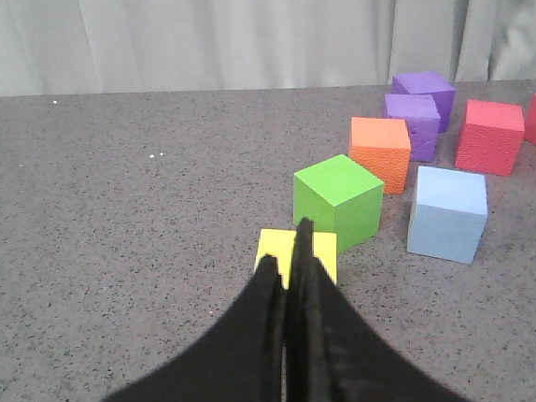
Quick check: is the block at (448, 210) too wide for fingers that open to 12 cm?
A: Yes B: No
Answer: B: No
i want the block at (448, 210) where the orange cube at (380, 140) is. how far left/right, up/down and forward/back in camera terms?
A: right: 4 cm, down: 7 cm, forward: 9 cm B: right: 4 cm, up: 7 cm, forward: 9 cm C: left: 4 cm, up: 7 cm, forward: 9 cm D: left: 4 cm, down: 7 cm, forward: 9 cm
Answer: C: left: 4 cm, up: 7 cm, forward: 9 cm
